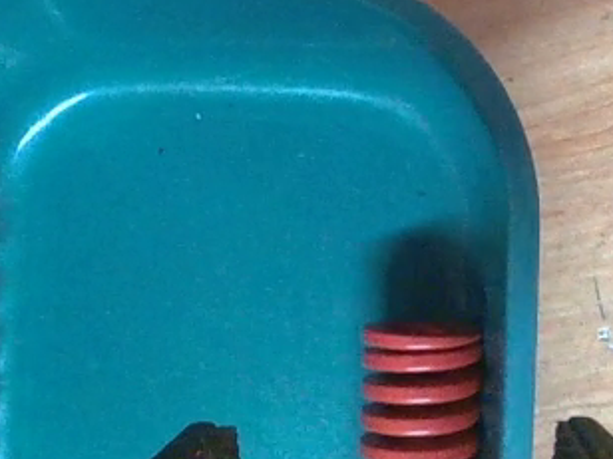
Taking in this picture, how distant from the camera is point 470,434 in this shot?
18.5cm

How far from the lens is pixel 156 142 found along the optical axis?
221 millimetres

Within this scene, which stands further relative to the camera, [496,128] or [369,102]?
[369,102]

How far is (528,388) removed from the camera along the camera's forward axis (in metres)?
0.137

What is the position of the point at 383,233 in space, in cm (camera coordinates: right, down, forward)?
(2.1, 0.1, 20.6)

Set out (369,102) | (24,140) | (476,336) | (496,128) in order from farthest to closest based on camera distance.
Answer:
1. (24,140)
2. (369,102)
3. (476,336)
4. (496,128)

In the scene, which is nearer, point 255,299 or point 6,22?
point 6,22

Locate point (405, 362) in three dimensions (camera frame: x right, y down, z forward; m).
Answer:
(0.023, 0.031, 0.180)

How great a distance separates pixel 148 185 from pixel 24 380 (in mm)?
68

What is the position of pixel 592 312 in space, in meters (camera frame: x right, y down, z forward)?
(0.074, 0.022, 0.196)

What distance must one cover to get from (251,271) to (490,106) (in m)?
0.097

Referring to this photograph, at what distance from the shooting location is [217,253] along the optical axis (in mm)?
218

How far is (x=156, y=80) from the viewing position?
21.9cm

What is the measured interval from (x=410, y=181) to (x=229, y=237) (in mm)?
52

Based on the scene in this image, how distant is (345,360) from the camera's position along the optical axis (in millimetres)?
210

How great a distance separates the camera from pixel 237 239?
21.7 cm

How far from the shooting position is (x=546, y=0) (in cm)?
19.6

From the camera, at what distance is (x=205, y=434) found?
3.50 inches

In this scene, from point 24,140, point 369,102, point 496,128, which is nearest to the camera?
point 496,128

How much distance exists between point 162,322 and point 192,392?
0.021 metres

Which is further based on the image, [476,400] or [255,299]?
[255,299]

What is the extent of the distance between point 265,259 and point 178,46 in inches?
2.40

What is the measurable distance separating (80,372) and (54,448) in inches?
0.92
